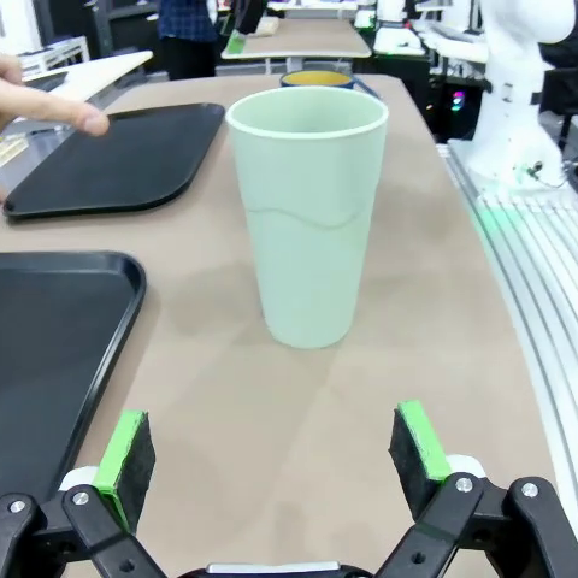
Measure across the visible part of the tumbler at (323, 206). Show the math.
Real size ~ 16.7 cm
Opposite edges: (301, 87), (346, 332)
Apparent size = sqrt((346 - 301)**2 + (332 - 87)**2) = 249 px
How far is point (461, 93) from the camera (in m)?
2.378
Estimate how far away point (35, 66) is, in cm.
297.3
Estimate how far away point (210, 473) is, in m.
0.235
